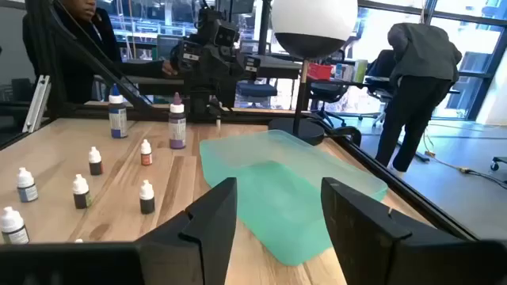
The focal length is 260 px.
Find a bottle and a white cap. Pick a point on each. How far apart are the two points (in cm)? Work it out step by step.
Bottle: at (27, 189), depth ≈ 34.7 cm
White cap: at (13, 222), depth ≈ 27.2 cm
Gap across the image ≈ 5.7 cm
Depth gap = 34.7 − 27.2 = 7.5 cm
Distance = √(gap across the image² + depth gap²) = √(5.7² + 7.5²) = 9.4 cm
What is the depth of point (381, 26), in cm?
343.4
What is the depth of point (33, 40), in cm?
59.2
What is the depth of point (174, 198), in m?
0.395
